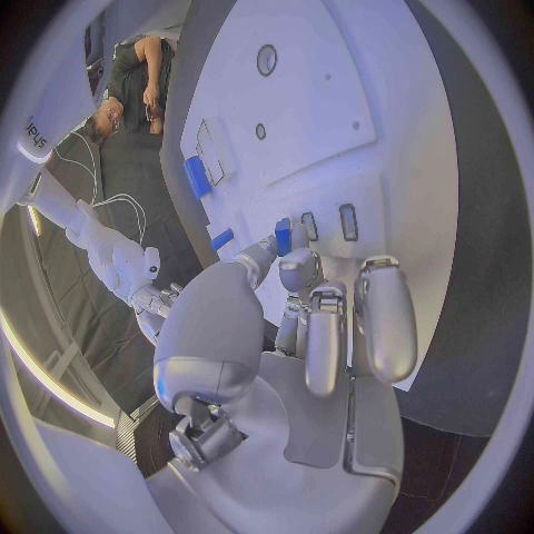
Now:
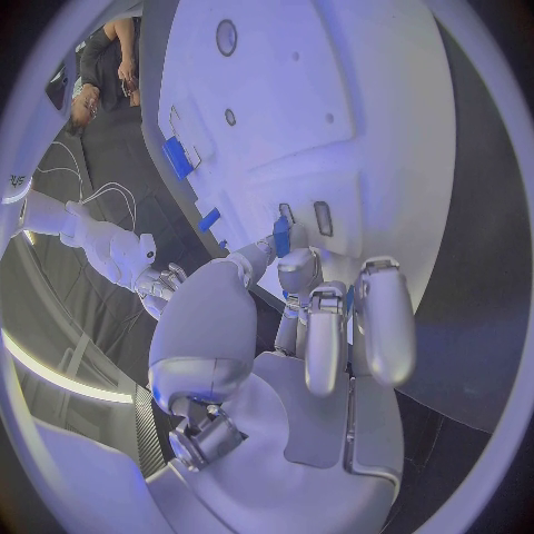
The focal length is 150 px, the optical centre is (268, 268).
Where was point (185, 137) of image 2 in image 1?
[209, 153]
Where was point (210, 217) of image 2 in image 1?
[222, 237]
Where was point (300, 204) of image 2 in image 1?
[325, 210]
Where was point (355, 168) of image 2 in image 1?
[377, 170]
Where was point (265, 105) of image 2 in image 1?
[297, 117]
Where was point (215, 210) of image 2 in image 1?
[228, 230]
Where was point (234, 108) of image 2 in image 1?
[265, 122]
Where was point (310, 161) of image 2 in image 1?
[336, 169]
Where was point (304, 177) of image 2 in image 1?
[329, 184]
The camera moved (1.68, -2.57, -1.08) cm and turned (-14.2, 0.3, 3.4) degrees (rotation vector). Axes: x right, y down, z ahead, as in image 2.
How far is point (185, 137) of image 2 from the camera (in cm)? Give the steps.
Match in image 1: (209, 153)
Lens distortion: too large to triangulate
Depth ~ 14.3 cm
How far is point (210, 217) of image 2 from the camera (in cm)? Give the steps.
Match in image 1: (222, 237)
Lens distortion: too large to triangulate
Depth ~ 22.0 cm
